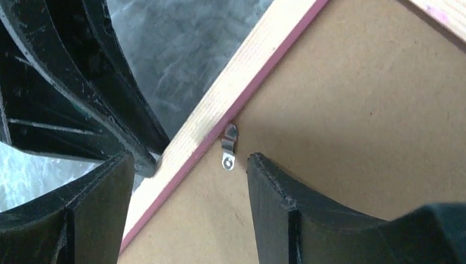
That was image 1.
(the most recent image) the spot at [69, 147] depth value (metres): 0.178
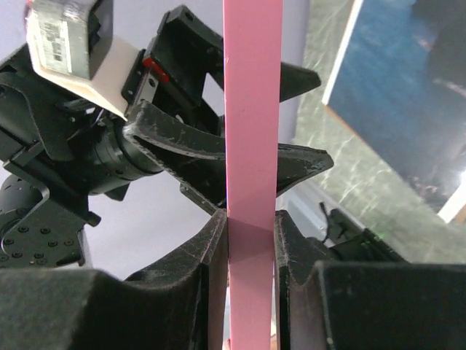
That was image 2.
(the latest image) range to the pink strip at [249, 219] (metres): 0.124
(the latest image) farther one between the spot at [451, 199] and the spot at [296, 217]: spot at [296, 217]
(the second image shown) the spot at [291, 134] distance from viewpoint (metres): 0.699
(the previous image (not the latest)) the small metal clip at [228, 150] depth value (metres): 0.167
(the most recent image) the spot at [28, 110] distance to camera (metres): 0.224
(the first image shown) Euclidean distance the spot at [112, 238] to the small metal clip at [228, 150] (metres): 0.073
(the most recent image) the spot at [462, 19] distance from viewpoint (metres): 0.315
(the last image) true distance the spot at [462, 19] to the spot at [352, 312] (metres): 0.412
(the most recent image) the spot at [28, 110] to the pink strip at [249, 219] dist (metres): 0.184
